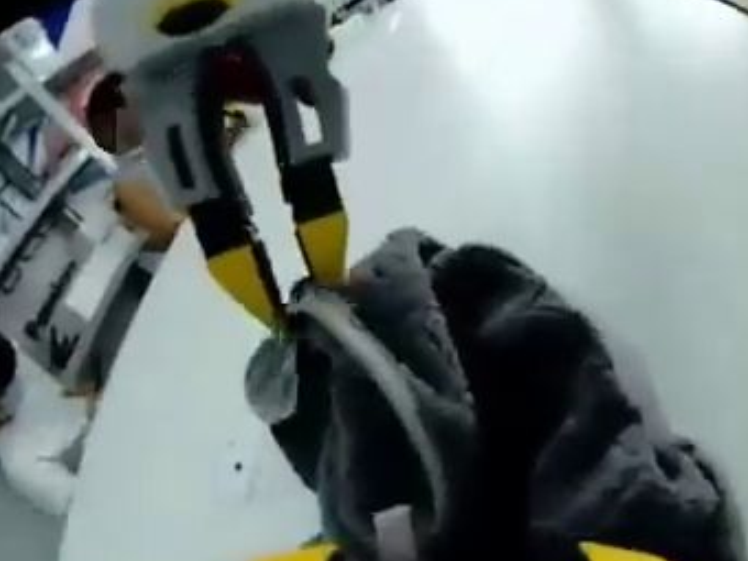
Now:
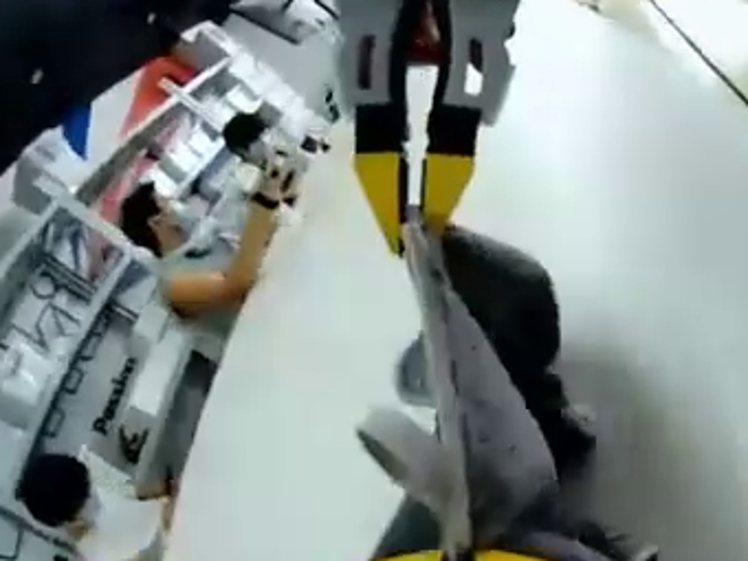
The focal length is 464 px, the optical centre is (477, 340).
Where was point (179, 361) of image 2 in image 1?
[119, 269]
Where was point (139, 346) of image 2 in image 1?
[81, 250]
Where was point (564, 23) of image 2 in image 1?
out of view
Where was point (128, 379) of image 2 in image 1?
[65, 284]
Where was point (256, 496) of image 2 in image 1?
[207, 342]
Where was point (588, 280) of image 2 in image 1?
[628, 111]
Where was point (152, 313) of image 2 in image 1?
[99, 217]
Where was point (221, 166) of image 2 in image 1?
hidden
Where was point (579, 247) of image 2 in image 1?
[616, 91]
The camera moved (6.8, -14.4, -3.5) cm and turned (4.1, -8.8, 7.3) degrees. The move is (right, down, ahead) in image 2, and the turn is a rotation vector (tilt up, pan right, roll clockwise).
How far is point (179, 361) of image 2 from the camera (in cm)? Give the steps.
In image 1: (119, 269)
Lens distortion: too large to triangulate
Depth by eye ≈ 216.0 cm
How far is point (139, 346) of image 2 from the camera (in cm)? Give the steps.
In image 1: (81, 250)
Lens distortion: too large to triangulate
Depth by eye ≈ 229.0 cm
